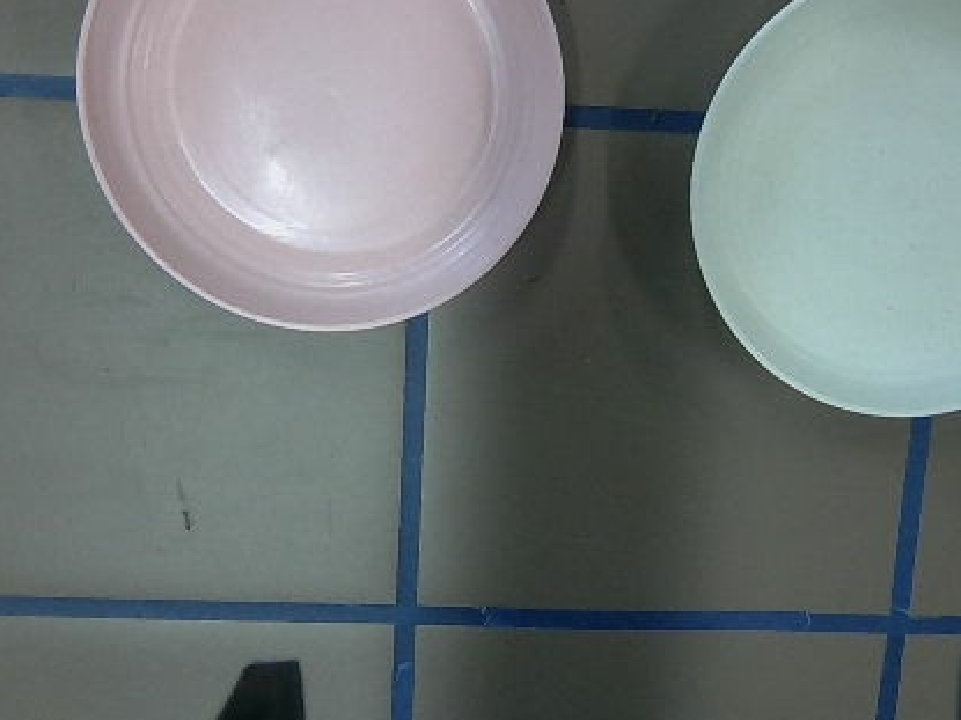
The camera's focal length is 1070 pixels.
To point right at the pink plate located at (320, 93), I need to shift 0.110m to the left and 0.113m up.
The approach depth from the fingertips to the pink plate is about 0.325m.
